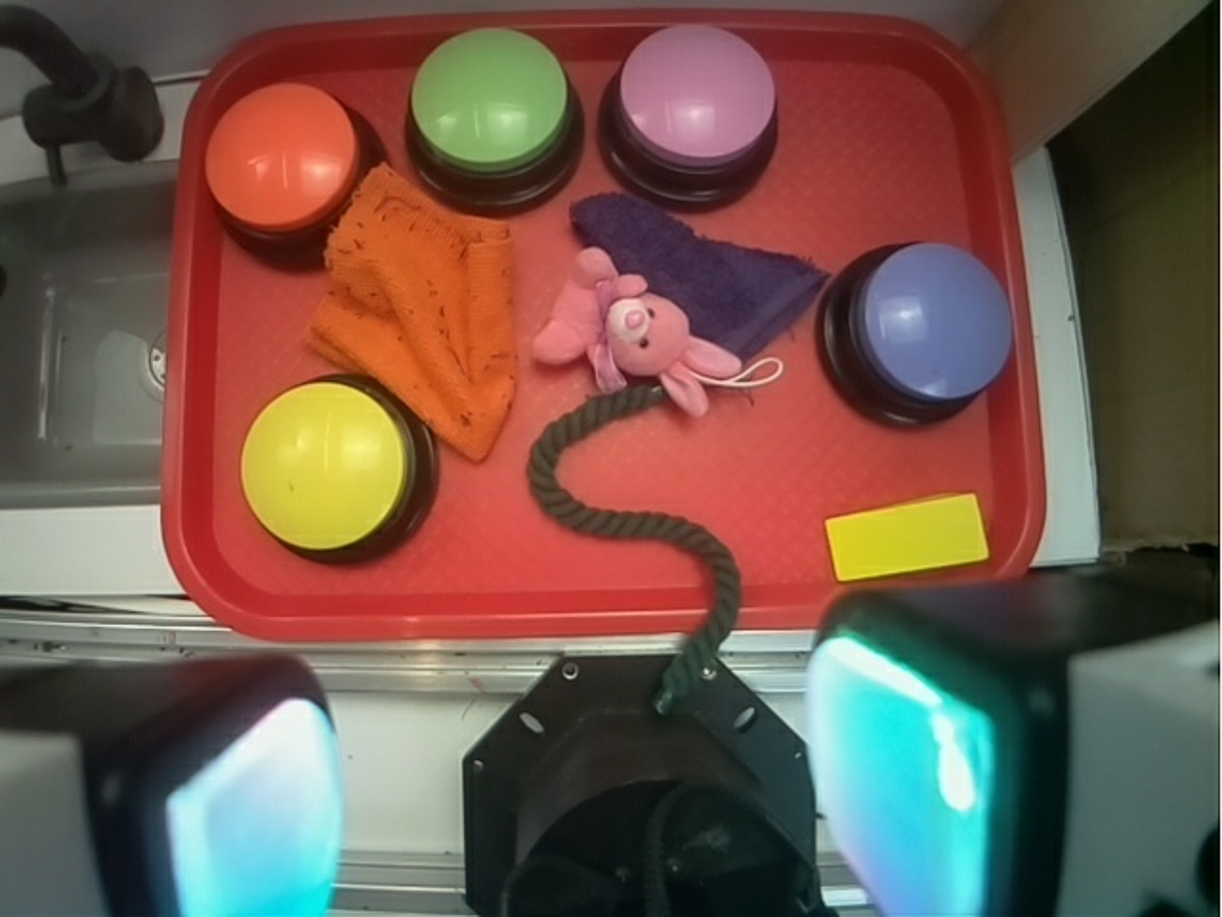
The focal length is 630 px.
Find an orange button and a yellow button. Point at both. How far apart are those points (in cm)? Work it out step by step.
Orange button: pixel (285, 161), depth ~ 27.1 cm
Yellow button: pixel (327, 465), depth ~ 25.9 cm
Gap across the image ~ 13.7 cm
Depth gap = 27.1 - 25.9 = 1.2 cm
Straight-line distance = sqrt(gap across the image**2 + depth gap**2) = sqrt(13.7**2 + 1.2**2) = 13.8 cm
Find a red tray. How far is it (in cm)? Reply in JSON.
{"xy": [575, 583], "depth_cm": 29.4}
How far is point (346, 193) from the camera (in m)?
0.28
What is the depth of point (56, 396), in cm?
30.9
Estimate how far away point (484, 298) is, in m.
0.27
